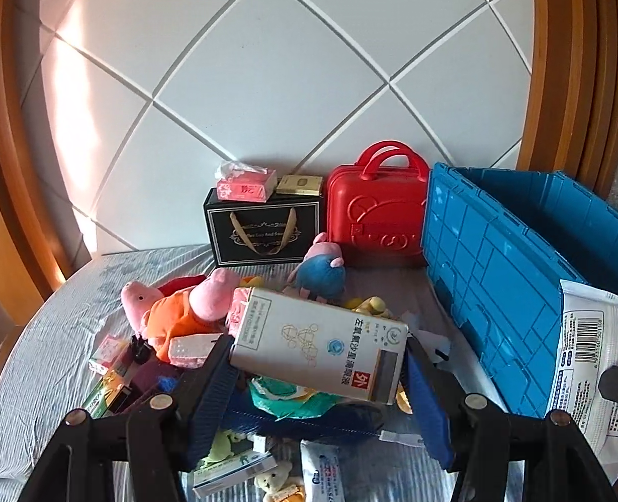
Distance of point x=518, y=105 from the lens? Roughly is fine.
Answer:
28 in
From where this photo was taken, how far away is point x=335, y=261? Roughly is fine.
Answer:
23 in
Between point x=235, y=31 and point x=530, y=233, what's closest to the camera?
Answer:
point x=530, y=233
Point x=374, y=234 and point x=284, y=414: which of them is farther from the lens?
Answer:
point x=374, y=234
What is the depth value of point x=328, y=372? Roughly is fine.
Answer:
4 in
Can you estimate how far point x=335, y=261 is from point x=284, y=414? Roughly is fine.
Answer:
12 in
